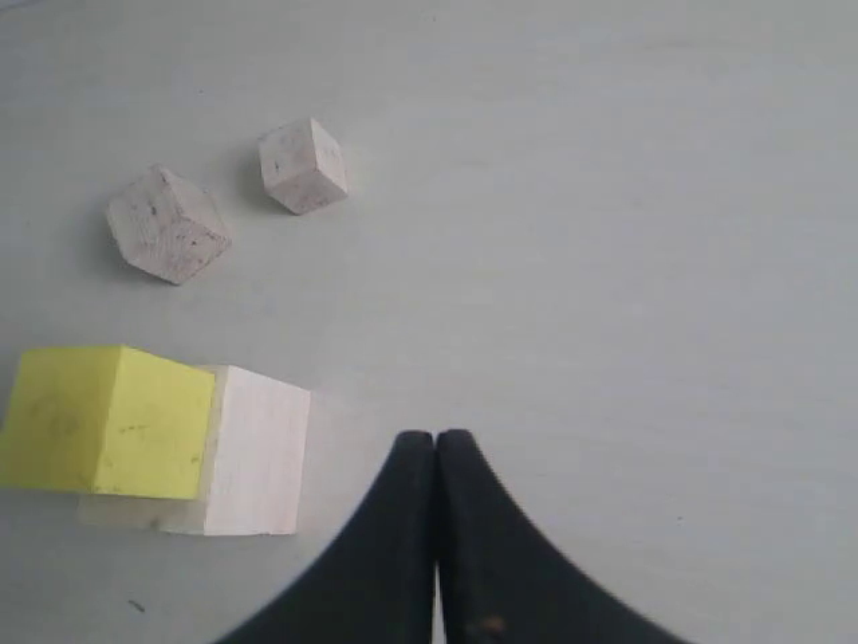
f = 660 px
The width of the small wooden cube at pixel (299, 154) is 2.2 inches.
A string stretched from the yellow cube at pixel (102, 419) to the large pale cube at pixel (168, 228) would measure 7.0 inches.
